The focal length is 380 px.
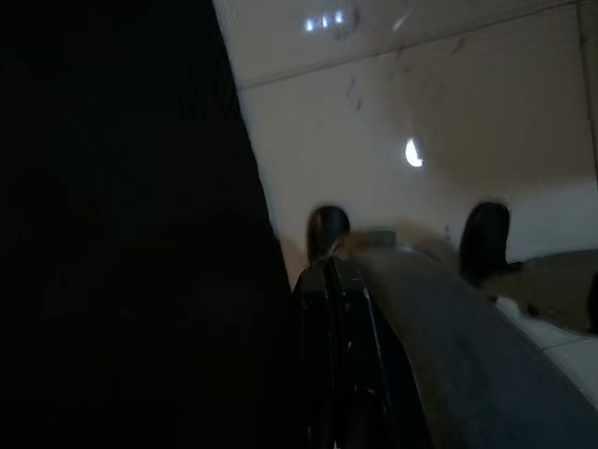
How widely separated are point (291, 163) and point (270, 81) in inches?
4.96

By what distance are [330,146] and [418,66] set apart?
18.6cm

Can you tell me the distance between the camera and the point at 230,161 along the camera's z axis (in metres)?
0.565

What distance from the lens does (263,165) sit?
0.575 meters

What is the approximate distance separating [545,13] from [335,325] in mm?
695

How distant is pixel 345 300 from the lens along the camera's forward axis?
0.275 ft

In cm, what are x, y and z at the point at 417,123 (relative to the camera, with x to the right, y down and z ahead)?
(19.1, -16.6, 59.8)

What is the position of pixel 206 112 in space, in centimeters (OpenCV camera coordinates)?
(-13.7, -16.7, 54.9)

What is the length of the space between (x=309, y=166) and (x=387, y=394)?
21.14 inches

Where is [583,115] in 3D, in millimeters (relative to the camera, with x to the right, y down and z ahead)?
(474, -184, 611)

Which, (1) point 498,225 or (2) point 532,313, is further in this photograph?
(1) point 498,225

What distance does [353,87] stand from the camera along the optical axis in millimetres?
580

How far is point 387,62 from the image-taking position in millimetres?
577

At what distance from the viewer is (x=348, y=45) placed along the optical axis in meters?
0.567

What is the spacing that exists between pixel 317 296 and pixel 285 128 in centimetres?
51.8

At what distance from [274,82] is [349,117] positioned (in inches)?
5.08

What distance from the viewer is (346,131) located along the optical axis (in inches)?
23.24

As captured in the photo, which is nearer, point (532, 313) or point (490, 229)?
point (532, 313)

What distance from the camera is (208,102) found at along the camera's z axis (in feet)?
1.796

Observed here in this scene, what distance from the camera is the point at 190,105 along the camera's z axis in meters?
0.542
